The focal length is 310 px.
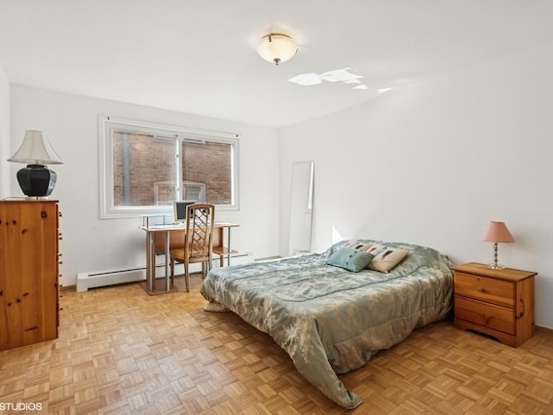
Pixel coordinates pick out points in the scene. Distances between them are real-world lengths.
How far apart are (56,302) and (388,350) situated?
2.71m

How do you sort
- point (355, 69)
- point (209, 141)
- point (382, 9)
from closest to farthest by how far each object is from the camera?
point (382, 9)
point (355, 69)
point (209, 141)

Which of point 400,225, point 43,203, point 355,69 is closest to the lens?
point 43,203

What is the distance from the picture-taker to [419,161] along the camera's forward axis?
350 centimetres

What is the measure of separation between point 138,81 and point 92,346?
267cm

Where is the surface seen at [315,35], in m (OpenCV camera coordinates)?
(0.31, -1.36, 2.43)

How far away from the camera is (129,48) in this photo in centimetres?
262

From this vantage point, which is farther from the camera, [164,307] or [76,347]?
[164,307]

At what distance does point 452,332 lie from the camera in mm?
2699

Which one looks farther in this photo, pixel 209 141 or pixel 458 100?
pixel 209 141

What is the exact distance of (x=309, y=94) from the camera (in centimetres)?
378

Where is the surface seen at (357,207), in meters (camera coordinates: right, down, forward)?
(1.11, -0.01, 4.20)

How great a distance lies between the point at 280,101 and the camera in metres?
4.09

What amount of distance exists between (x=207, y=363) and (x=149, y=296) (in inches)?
70.1

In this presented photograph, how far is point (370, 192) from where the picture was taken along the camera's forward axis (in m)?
4.03

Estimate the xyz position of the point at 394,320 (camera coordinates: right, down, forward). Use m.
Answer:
(0.92, 0.87, 2.38)

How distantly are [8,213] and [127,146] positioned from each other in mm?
2114

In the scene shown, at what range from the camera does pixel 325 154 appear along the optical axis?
185 inches

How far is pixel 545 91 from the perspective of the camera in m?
2.59

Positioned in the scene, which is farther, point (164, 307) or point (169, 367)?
point (164, 307)

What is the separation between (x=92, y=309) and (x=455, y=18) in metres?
4.13

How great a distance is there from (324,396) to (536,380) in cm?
139

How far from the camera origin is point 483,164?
297 cm
